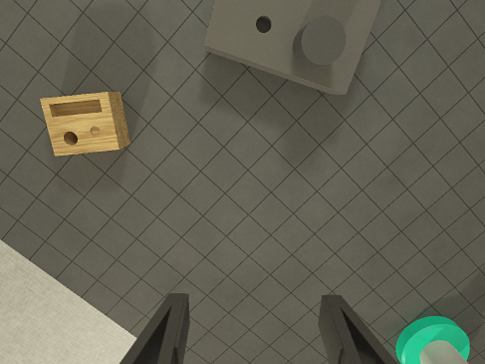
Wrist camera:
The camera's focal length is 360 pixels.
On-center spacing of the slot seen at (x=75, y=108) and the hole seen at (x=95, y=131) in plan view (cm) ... 2.6
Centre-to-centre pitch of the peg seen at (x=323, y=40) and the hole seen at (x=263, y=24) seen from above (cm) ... 4.7
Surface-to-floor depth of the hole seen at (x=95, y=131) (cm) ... 0.3
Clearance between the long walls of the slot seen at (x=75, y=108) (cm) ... 1.2
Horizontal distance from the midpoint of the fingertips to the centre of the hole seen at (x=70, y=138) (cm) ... 15.8
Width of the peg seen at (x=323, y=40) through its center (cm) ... 3.5
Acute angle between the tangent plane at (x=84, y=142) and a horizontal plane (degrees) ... 0
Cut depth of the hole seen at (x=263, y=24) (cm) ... 1.5
